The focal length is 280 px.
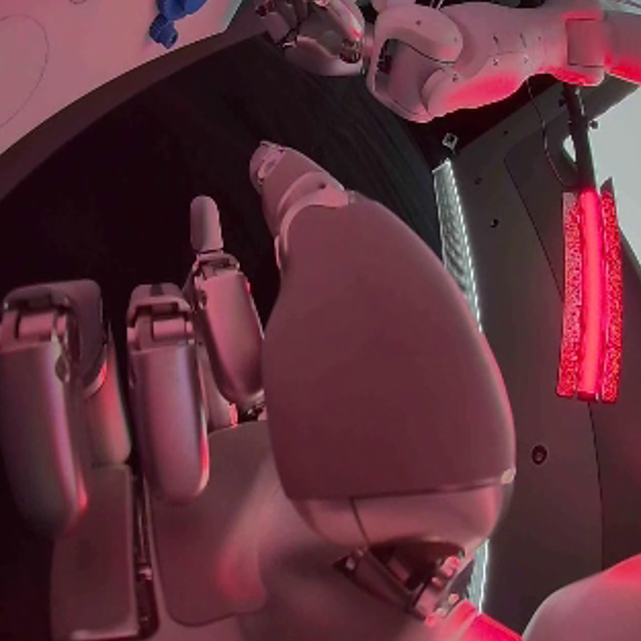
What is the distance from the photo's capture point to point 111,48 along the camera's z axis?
0.13 m

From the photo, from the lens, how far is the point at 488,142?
200.0 cm

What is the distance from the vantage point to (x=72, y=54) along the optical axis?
0.317 feet

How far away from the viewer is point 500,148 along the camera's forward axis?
6.108 feet

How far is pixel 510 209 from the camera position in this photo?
5.415 ft

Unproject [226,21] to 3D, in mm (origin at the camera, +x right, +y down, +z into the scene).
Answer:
(-119, -319, 262)

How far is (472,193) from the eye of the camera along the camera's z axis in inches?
79.59

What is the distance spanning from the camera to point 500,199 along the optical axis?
175.5 centimetres

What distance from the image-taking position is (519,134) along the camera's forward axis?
1.72 meters

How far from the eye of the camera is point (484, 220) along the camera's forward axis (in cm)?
183.5
